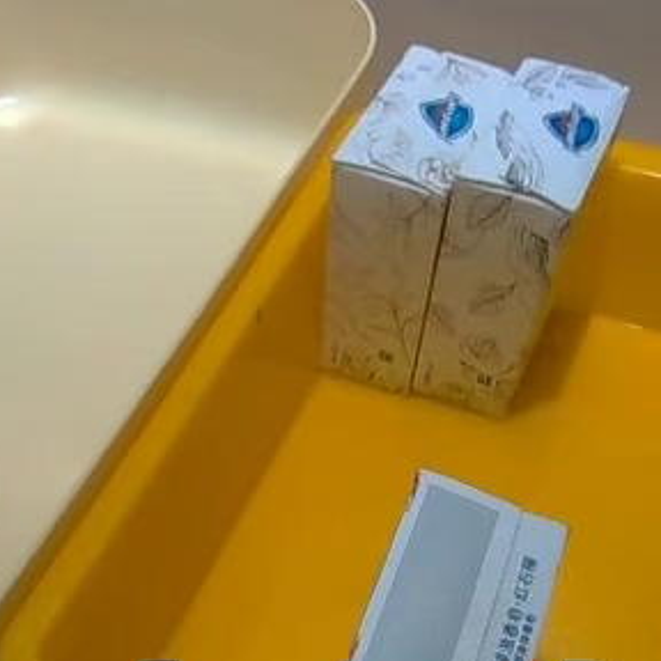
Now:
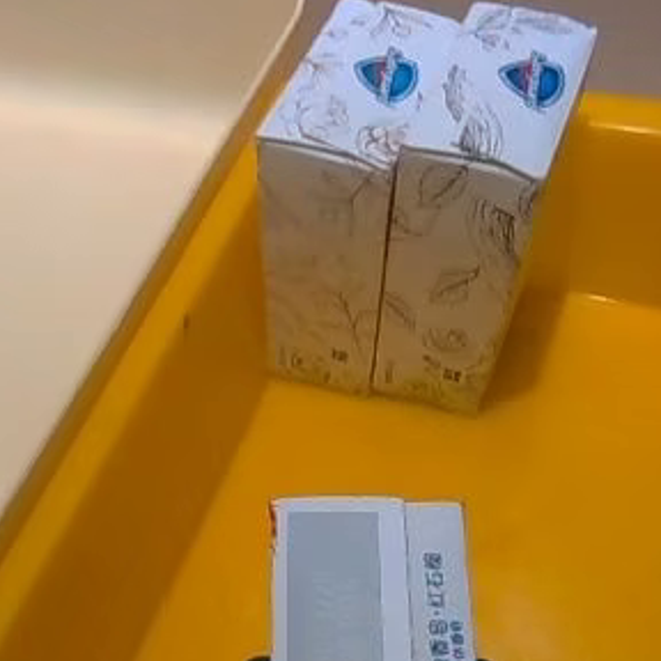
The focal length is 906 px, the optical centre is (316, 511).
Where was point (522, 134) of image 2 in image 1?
[560, 172]
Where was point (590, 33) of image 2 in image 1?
[624, 90]
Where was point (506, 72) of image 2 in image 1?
[549, 119]
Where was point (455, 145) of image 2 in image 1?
[502, 178]
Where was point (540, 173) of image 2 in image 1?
[573, 207]
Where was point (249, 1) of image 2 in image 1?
[323, 40]
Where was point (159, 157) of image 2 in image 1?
[230, 172]
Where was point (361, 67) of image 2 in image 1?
[425, 107]
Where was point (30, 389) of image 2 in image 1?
[104, 370]
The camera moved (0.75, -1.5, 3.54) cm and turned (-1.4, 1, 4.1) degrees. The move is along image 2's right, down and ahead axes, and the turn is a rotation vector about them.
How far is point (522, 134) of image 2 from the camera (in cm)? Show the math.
Same point in image 1: (560, 172)
Lens distortion: small
With the camera's turn undone = (560, 172) rotated by (1.4, -1, -4.1) degrees = (520, 132)
Disparity in x = 520 - 522 = -2 px, too small to triangulate
Depth ~ 20.9 cm
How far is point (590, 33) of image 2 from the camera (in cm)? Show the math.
Same point in image 1: (624, 90)
Lens distortion: too large to triangulate
Depth ~ 22.8 cm
